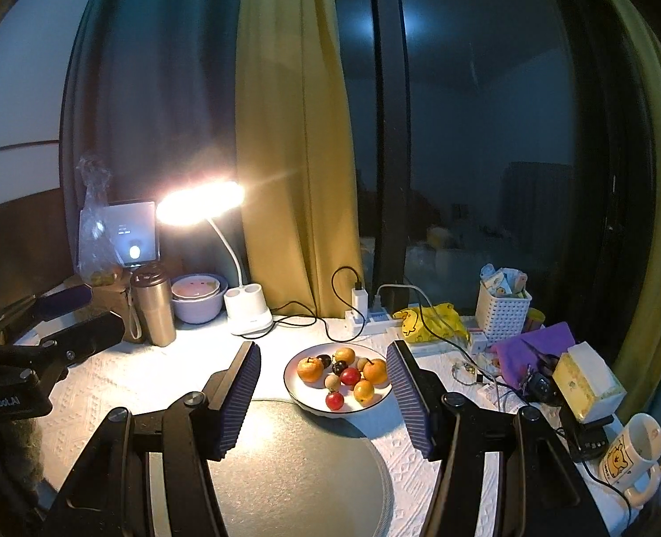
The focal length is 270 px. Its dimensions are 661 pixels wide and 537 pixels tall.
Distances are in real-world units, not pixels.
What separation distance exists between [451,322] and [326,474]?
1.193ft

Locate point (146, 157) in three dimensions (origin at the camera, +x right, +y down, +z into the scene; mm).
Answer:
(-448, -275, 518)

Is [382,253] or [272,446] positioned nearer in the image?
[272,446]

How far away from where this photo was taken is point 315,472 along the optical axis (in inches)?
10.45

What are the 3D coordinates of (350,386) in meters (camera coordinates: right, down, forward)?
(0.033, 0.189, 0.408)

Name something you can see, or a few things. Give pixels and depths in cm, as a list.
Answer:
- white plate (294,385): 40.4 cm
- round grey mat (292,480): 25.1 cm

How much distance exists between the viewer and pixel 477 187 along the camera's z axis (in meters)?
0.589

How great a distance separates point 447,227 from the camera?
62.6cm

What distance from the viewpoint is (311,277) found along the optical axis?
613mm

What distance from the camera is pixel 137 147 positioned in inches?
19.75

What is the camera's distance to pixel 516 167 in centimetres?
57.0

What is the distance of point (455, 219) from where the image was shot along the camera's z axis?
620mm

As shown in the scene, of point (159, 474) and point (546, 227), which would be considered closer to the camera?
point (159, 474)

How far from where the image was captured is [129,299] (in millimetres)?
435

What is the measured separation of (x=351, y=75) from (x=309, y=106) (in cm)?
15.6

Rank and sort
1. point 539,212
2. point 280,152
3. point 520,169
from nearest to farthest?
point 280,152, point 520,169, point 539,212

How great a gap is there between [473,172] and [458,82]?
0.234 metres

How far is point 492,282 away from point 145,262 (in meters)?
0.789
